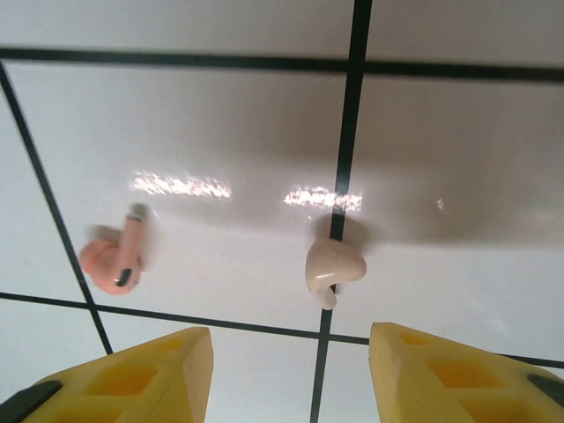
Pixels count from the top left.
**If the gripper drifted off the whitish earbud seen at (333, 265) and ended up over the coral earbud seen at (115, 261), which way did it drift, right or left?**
left

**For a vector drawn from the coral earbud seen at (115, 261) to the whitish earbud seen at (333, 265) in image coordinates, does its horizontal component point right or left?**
right

